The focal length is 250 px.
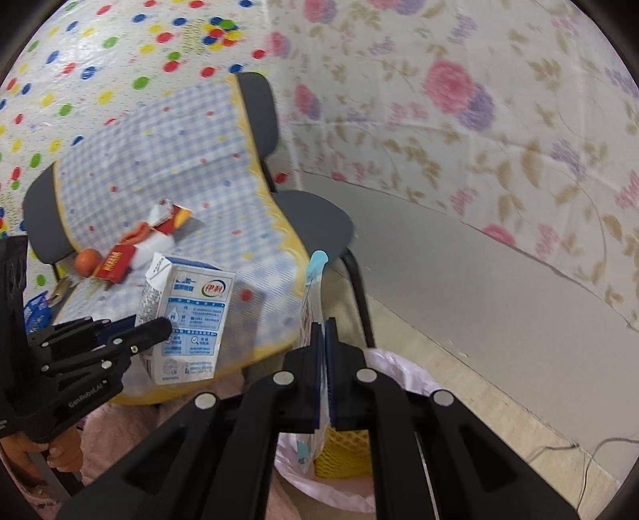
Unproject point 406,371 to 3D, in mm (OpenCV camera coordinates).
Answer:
(144, 166, 365)

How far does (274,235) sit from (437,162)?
35.7cm

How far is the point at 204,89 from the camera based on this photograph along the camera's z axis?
1.487 feet

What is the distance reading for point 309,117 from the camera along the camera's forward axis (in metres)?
0.689

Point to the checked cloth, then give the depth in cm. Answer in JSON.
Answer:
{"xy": [159, 160], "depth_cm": 46.6}

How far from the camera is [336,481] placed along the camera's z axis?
0.344 meters

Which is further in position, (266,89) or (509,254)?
(266,89)

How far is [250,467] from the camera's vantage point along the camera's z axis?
4.2 centimetres

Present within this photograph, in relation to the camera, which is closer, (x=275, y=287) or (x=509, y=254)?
(x=275, y=287)

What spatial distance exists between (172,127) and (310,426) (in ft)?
2.172

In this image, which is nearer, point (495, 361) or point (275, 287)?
point (275, 287)

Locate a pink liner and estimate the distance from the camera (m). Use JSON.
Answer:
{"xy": [399, 368], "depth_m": 0.373}

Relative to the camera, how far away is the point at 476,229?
16.72 inches

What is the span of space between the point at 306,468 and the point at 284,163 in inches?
37.17

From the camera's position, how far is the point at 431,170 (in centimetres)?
45.0

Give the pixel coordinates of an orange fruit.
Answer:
[88,262]

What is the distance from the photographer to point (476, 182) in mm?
377

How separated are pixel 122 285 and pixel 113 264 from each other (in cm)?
5.4

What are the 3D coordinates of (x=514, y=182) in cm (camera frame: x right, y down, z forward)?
(34.0, -15.1, 30.6)

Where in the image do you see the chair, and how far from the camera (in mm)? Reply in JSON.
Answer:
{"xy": [255, 104], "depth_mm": 501}

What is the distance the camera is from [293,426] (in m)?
0.065
